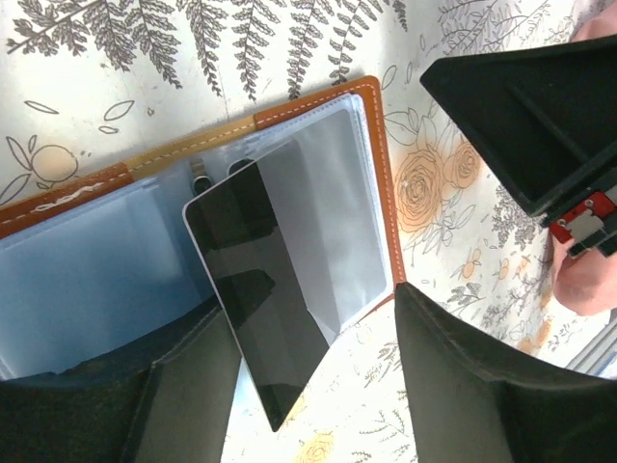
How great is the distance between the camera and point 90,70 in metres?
0.11

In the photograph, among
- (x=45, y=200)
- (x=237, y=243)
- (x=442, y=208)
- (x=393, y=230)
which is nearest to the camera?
(x=45, y=200)

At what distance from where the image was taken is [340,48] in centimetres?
15.8

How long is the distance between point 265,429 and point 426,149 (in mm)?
149

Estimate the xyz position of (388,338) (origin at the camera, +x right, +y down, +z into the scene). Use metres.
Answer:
(0.042, 0.056, 0.217)

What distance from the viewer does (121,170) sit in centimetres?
12.1

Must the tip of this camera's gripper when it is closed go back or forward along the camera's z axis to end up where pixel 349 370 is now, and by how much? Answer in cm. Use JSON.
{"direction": "forward", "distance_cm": 5.5}

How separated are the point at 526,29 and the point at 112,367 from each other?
266 millimetres

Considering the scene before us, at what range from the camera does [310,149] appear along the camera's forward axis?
0.15 m

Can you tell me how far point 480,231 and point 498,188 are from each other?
3.0cm

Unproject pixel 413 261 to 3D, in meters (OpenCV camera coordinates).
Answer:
(0.055, 0.016, 0.216)

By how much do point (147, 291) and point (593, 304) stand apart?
33.3 cm

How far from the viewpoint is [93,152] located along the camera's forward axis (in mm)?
116

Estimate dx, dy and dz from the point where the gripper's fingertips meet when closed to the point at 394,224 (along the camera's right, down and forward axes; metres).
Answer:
(0.037, -0.024, 0.049)

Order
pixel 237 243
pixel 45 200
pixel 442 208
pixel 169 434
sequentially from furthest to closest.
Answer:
pixel 442 208 > pixel 237 243 > pixel 45 200 > pixel 169 434

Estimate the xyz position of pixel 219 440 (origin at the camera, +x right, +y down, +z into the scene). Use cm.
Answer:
(-2.4, 5.6, 11.1)

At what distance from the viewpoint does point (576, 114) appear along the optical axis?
13.8 centimetres

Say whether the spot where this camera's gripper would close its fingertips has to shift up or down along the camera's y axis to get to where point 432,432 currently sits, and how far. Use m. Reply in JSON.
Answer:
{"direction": "down", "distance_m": 0.027}

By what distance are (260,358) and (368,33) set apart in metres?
0.13

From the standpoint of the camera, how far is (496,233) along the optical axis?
26.4 centimetres

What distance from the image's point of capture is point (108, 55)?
11.3cm

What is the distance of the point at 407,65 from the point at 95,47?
124 mm

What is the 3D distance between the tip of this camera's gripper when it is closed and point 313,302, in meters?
0.02

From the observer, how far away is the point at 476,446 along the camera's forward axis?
6.7cm

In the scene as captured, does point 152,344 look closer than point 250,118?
Yes

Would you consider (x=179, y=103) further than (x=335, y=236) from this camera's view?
No

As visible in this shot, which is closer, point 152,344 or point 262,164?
point 152,344
